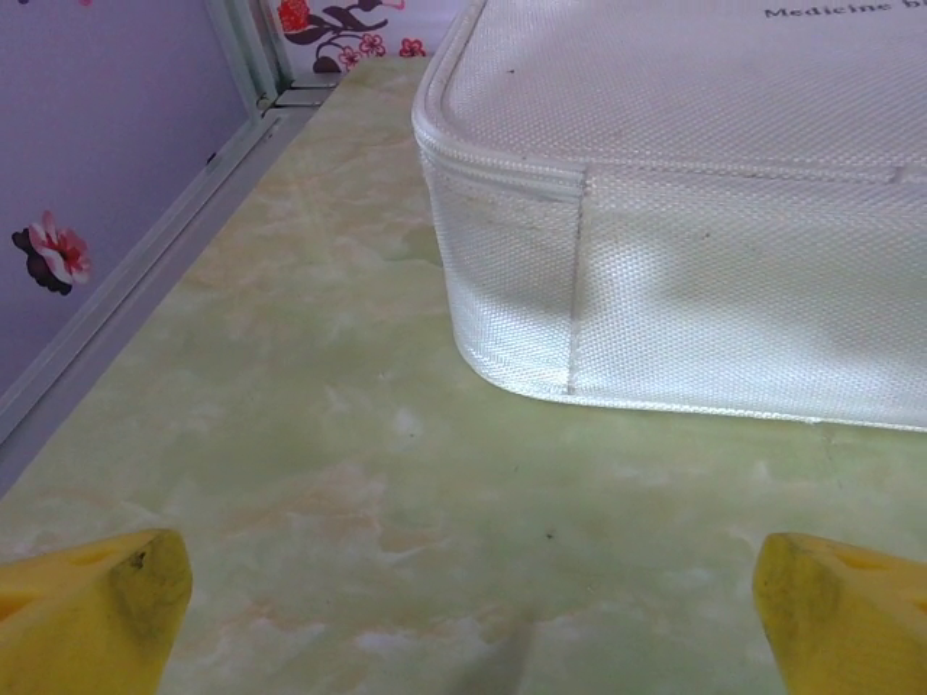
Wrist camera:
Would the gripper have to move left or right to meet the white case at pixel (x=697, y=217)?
right
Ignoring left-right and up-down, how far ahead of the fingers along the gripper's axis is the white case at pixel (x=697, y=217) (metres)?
0.065 m
